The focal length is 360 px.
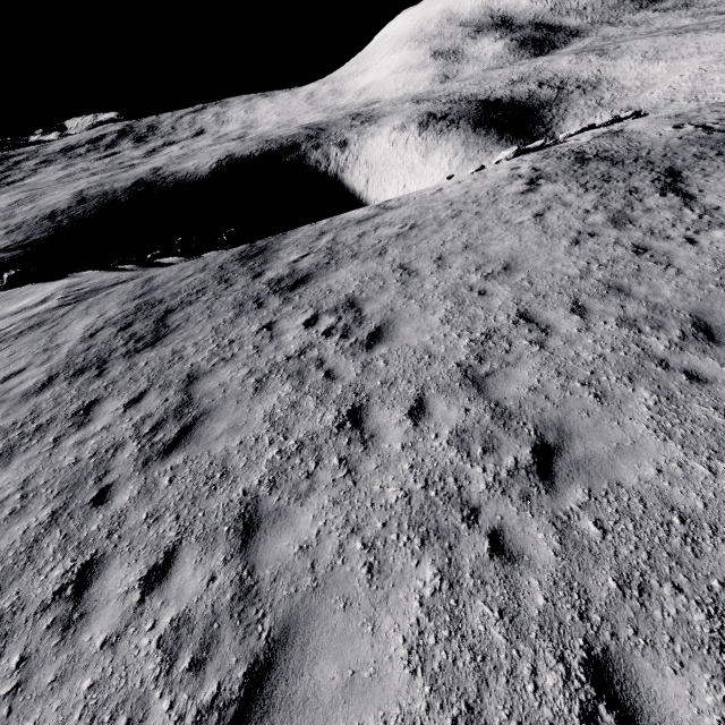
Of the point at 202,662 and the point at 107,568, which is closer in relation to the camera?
the point at 202,662

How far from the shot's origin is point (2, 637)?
4.21m

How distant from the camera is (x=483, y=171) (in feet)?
63.2

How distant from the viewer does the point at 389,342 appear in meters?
7.52

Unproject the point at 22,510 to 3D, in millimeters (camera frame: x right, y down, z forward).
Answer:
(-5345, 2321, 5691)

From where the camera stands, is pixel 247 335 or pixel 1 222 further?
pixel 1 222

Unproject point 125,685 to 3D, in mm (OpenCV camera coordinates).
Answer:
(-2376, 3238, 3629)

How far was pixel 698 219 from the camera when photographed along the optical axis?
9.38m

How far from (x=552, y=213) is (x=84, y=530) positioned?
13.8 metres

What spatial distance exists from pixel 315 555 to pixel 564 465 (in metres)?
3.33

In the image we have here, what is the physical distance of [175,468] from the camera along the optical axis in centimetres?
582

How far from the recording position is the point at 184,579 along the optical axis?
4.37m

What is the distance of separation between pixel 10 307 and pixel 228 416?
14.3 m

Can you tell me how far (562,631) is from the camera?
3344 mm

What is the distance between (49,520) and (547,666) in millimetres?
6718

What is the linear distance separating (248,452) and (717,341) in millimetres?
7789

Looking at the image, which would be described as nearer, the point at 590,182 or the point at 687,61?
the point at 590,182

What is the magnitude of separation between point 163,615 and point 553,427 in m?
5.42

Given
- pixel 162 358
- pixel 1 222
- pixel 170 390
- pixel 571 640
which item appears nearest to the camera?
pixel 571 640

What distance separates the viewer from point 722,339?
590cm

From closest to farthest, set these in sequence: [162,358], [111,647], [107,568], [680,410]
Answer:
[111,647], [107,568], [680,410], [162,358]

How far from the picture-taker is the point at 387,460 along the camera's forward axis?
521cm

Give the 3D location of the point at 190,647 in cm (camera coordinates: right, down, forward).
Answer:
(-180, 298, 379)
